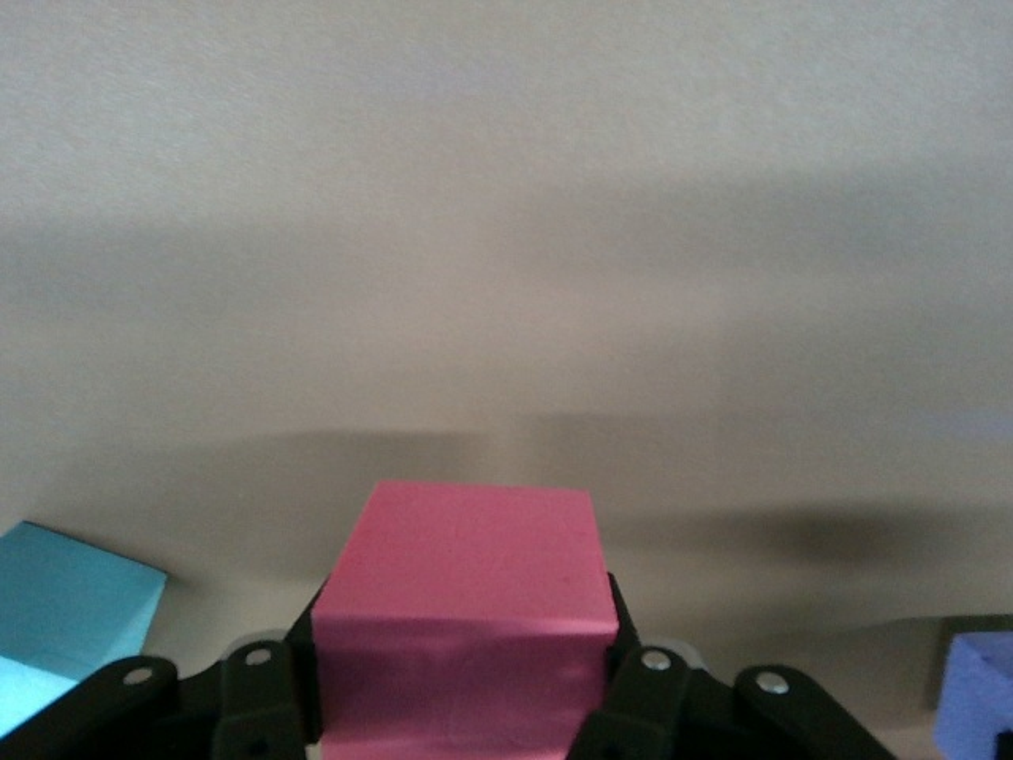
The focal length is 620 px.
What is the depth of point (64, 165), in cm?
20.3
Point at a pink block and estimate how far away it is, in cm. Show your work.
Position in the image: (466, 626)
Endpoints: (314, 620), (616, 620)
Size in the image = 616 - 314 = 302 px
Physical size ≈ 6.0 cm
Distance from the camera = focal length * physical size / size in the image = 620 * 6.0 / 302 = 12.3 cm
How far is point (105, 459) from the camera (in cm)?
24.0
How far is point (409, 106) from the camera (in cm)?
20.1
